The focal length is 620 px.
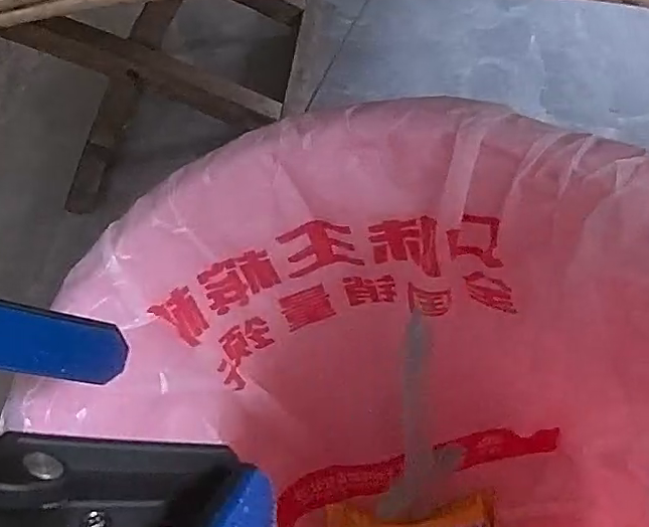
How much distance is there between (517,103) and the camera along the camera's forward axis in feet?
1.776

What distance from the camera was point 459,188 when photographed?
22.2cm

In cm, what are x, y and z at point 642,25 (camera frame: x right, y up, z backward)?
(31.4, 25.7, -54.8)

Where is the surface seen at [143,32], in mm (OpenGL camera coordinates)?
(-189, 227, -572)

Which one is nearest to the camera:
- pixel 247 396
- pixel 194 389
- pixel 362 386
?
pixel 194 389

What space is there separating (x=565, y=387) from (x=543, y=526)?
0.416ft

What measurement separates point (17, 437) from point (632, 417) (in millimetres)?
215

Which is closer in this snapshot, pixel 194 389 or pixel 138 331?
pixel 138 331

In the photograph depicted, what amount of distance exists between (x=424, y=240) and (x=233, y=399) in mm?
118

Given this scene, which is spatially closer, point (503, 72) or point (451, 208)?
point (451, 208)

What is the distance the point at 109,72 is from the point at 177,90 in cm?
6.8

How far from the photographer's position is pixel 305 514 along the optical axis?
377mm

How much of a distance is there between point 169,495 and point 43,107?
2.537ft

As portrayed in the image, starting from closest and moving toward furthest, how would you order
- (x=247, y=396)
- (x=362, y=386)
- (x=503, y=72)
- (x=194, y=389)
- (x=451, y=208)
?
1. (x=451, y=208)
2. (x=194, y=389)
3. (x=247, y=396)
4. (x=362, y=386)
5. (x=503, y=72)

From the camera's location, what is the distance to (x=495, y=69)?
56.7 centimetres

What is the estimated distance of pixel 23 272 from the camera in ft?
2.030

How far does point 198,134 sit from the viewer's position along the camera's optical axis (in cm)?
62.5

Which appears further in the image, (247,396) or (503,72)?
(503,72)

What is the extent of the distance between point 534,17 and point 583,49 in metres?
0.069

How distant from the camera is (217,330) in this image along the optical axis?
0.917 ft

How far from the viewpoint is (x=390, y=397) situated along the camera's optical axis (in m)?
0.347

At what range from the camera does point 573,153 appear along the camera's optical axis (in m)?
0.184

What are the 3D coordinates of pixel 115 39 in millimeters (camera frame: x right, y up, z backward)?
(-190, 193, -496)
